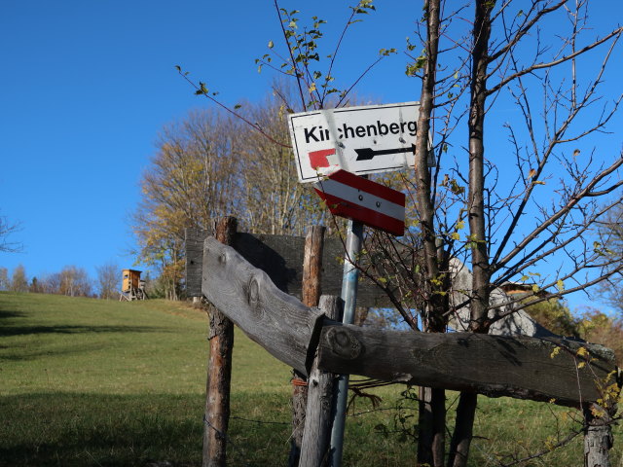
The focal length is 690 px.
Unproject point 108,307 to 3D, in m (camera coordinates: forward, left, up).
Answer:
(42.47, 12.58, -4.61)

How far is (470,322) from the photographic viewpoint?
3521 millimetres

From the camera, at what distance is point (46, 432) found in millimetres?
6867

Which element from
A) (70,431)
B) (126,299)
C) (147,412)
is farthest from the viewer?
(126,299)

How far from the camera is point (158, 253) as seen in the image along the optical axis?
157 feet

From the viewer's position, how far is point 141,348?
85.1ft

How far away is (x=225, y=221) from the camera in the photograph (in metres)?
5.08

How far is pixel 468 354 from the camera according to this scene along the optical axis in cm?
318

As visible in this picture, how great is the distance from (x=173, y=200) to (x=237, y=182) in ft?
17.4

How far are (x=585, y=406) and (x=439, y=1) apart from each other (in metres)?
2.30

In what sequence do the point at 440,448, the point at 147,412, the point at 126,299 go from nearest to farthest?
the point at 440,448 < the point at 147,412 < the point at 126,299

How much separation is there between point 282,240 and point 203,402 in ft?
16.8

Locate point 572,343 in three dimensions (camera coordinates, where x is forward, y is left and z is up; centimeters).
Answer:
(340, -130, -55)

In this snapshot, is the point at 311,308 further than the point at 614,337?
No

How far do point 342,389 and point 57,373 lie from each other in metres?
18.4

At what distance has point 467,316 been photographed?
3980 mm

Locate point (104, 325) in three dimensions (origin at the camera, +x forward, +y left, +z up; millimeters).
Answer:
(33812, 10204, -4538)

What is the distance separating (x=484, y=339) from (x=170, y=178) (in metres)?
43.3

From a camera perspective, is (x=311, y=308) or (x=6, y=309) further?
(x=6, y=309)

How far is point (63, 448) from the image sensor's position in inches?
242

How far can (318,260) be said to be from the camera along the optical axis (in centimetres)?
505

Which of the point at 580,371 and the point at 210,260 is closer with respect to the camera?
the point at 580,371

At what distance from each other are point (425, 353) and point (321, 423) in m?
0.58
